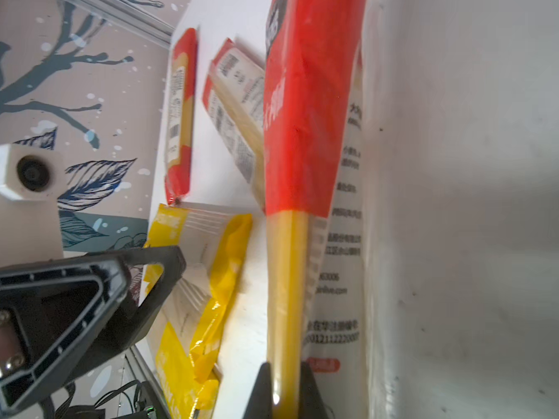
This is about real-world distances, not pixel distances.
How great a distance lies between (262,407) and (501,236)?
0.378ft

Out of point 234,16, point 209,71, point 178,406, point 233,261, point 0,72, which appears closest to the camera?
point 233,261

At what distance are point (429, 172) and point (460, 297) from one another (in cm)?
6.0

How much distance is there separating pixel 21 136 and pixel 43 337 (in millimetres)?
647

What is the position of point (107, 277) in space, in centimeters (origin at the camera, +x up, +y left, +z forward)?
(-3.1, 8.2, 13.4)

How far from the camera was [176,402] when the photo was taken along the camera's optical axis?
31.9 cm

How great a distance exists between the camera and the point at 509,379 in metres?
0.109

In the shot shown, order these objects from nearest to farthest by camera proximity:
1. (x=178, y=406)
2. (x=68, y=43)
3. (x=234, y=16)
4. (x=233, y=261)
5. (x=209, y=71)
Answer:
1. (x=233, y=261)
2. (x=178, y=406)
3. (x=209, y=71)
4. (x=234, y=16)
5. (x=68, y=43)

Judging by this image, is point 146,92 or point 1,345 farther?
point 146,92

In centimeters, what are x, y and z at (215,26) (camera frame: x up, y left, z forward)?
(27.7, 10.2, 46.1)

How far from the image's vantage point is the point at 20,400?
0.128 meters

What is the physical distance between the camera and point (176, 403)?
1.044 feet

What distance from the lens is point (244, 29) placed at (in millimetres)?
368

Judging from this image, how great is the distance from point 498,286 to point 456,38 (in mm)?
116

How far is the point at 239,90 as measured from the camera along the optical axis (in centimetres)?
29.2

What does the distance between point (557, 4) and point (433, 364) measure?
155mm

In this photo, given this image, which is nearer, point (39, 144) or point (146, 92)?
point (39, 144)

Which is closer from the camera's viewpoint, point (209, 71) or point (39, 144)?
point (209, 71)

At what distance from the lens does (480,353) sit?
0.386 ft

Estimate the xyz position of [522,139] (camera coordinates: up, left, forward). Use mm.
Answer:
(27, -102, 115)

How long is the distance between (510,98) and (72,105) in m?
0.797

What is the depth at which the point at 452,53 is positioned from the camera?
145 mm

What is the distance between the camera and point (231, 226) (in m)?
0.285
